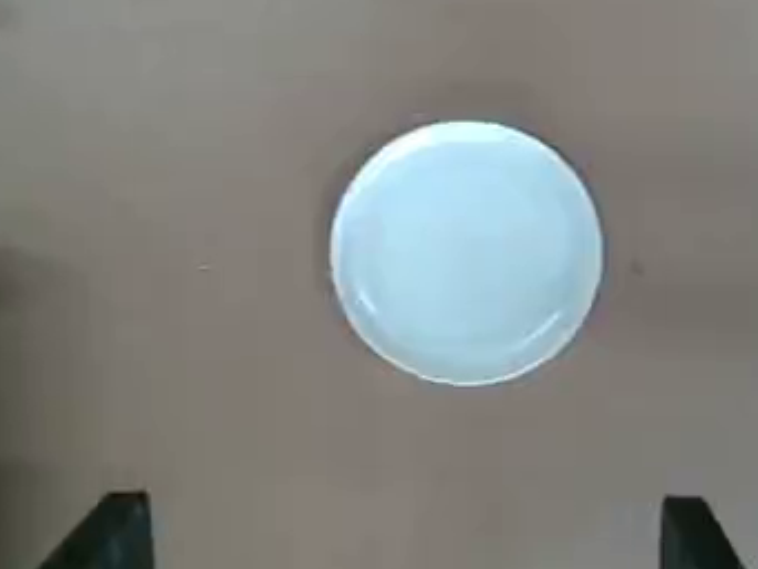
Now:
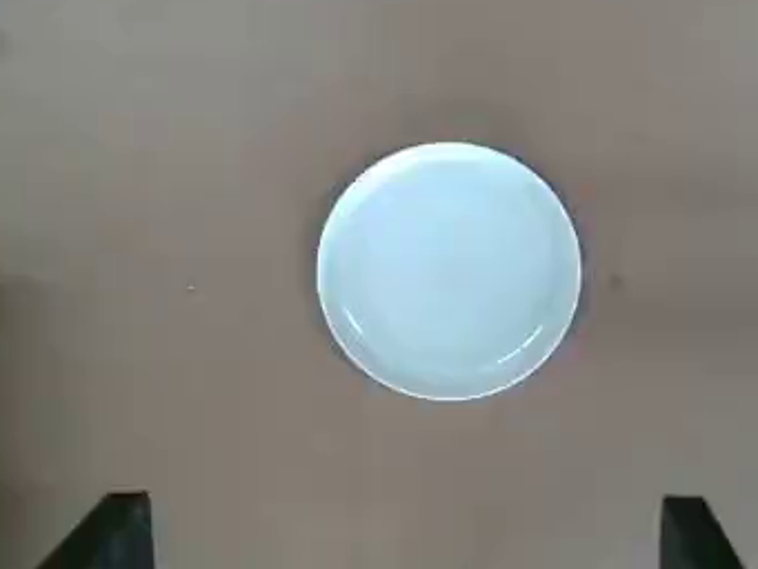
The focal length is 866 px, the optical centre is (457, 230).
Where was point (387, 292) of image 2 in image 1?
[402, 274]
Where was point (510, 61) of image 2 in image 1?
[530, 39]
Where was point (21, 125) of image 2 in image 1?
[29, 100]
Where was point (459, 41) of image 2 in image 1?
[478, 17]
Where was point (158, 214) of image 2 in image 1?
[169, 192]
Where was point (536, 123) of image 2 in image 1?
[557, 103]
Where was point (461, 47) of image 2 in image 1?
[480, 24]
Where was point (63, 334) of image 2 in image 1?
[72, 313]
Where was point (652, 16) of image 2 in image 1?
out of view
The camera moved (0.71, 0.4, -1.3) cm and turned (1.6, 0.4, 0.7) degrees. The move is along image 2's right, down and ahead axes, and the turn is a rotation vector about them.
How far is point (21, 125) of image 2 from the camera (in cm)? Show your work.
In image 1: (29, 100)
Lens distortion: small
With the camera's turn undone = (29, 100) rotated by (-1.6, -0.4, -0.7) degrees = (22, 129)
Disparity in y = 129 - 125 = 4 px, too small to triangulate
Depth by eye ~ 60.3 cm
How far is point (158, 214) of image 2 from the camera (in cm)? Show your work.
In image 1: (169, 192)
Lens distortion: small
With the camera's turn undone = (169, 192) rotated by (-1.6, -0.4, -0.7) degrees = (162, 220)
Disparity in y = 220 - 214 = 6 px, too small to triangulate
Depth by eye ~ 61.5 cm
